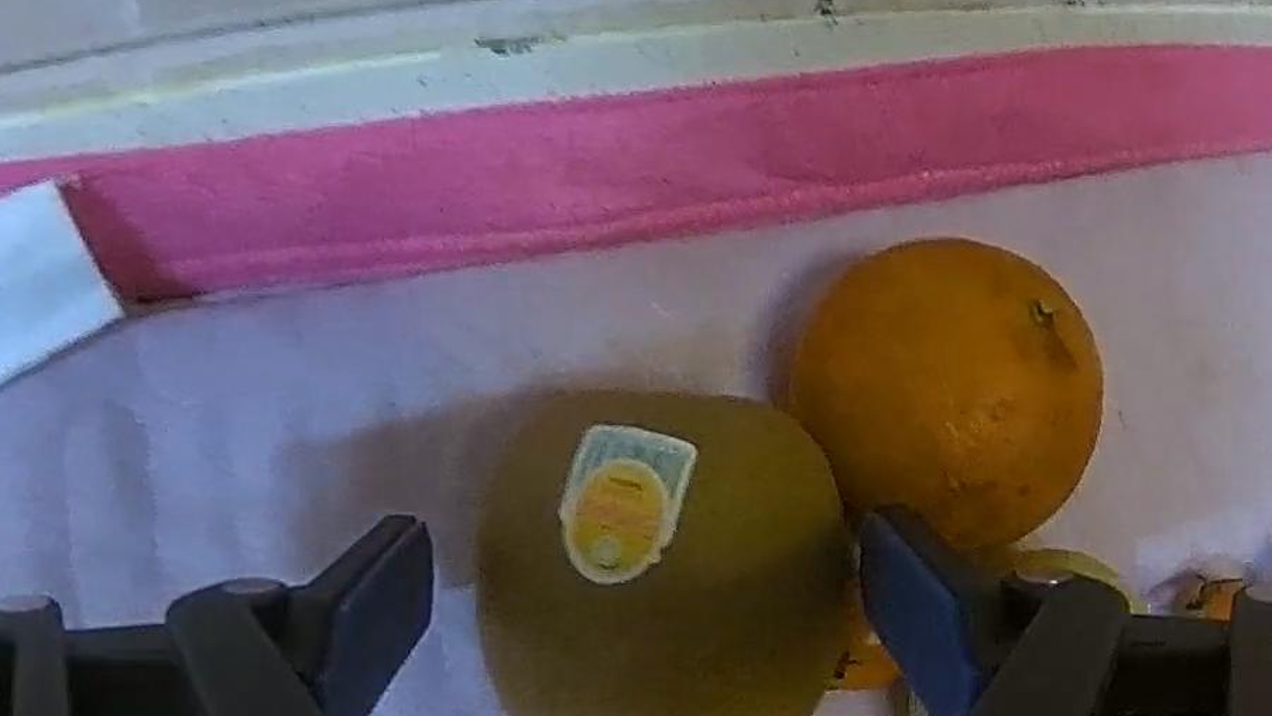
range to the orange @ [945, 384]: 17cm
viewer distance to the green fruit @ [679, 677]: 14cm
